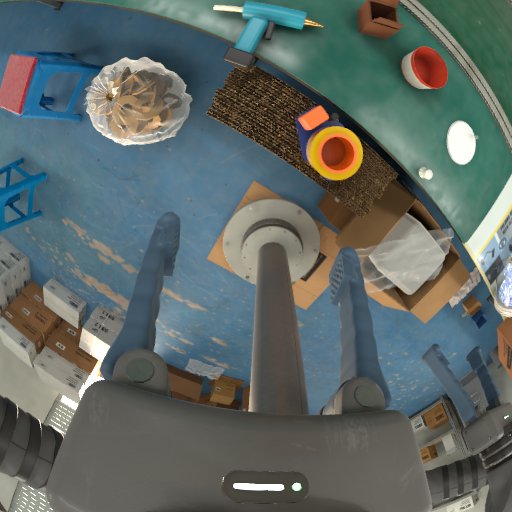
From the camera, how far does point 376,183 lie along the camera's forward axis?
48.2cm

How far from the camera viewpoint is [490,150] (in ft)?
1.174

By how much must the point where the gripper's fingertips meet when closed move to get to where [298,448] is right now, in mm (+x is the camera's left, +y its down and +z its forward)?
(-8, 52, -134)

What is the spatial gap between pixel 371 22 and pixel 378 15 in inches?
3.09

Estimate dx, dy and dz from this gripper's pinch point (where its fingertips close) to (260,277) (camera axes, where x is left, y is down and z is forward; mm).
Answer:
(-16, 93, 779)

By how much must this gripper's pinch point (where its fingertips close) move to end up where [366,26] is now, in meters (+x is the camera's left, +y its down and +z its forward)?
(-0.197, -0.407, 0.077)

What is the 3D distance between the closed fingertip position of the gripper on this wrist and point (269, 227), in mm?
984

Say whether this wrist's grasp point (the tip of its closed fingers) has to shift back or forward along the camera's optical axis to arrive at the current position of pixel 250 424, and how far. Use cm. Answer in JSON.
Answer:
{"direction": "back", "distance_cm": 12.9}

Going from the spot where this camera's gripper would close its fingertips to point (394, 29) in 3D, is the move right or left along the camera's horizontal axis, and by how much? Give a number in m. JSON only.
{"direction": "right", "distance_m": 0.244}

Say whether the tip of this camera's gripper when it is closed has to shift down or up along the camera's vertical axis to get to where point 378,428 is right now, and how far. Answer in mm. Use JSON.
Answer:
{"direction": "down", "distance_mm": 55}

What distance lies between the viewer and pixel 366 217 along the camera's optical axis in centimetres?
80.1

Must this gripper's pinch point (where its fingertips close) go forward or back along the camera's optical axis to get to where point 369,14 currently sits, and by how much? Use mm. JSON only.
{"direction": "forward", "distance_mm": 48}

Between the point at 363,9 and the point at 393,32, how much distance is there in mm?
70

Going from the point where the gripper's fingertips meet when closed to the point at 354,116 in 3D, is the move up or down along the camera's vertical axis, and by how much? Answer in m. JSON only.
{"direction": "up", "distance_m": 0.260}

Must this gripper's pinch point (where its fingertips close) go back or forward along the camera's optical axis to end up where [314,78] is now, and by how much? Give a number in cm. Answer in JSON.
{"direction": "forward", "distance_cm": 17.0}

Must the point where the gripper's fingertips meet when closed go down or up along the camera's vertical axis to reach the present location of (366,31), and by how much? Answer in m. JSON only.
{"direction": "up", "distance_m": 0.417}

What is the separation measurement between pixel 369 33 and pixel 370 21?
2.16 inches

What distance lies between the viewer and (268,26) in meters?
0.282

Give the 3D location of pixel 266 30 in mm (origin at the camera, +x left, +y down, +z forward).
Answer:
(-19, -398, 288)

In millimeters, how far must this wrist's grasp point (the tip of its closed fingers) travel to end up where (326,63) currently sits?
404
